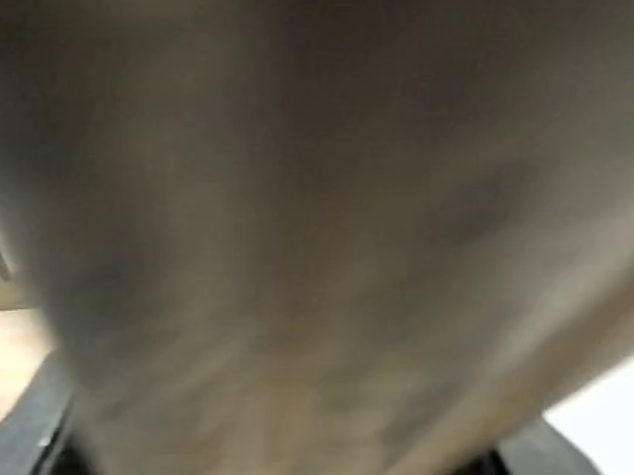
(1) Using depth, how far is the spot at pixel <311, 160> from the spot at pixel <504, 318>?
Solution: 2.5 centimetres
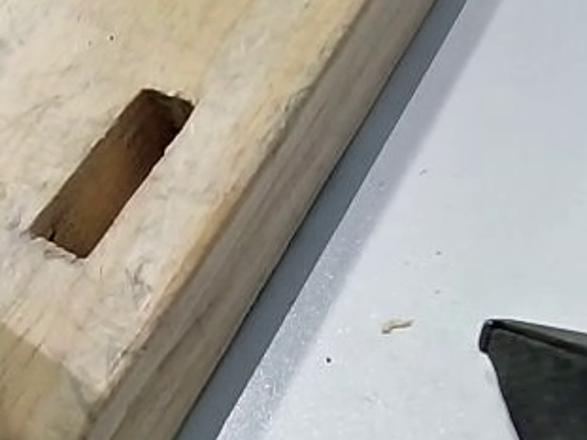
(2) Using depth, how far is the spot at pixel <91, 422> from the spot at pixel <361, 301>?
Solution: 5.5 centimetres
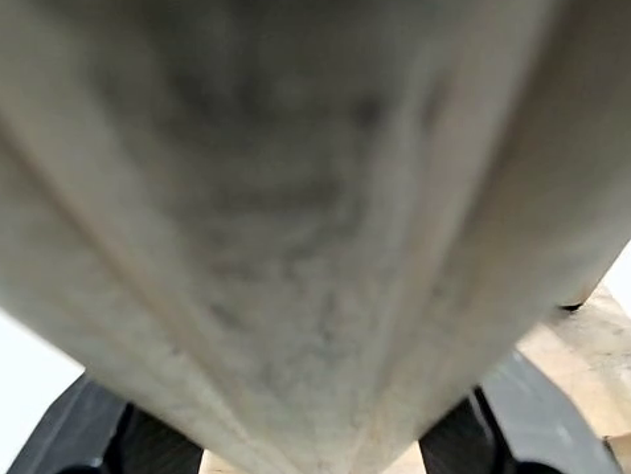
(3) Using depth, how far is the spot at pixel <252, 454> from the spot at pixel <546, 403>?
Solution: 5.2 centimetres
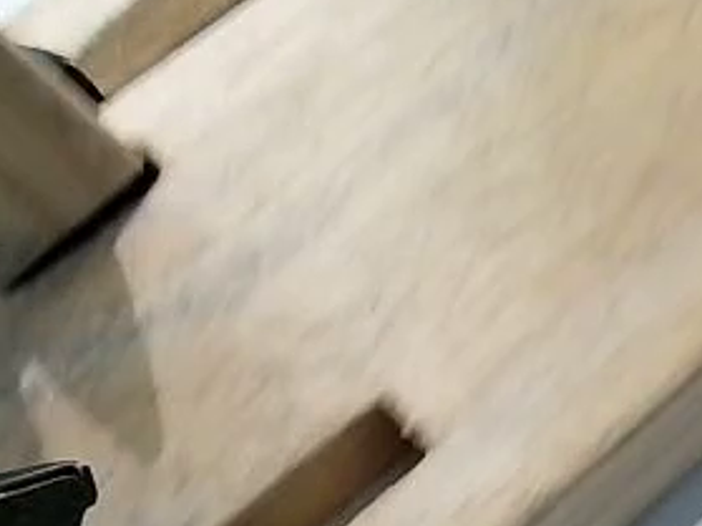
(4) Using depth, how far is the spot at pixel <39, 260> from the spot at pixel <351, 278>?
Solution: 7.4 centimetres
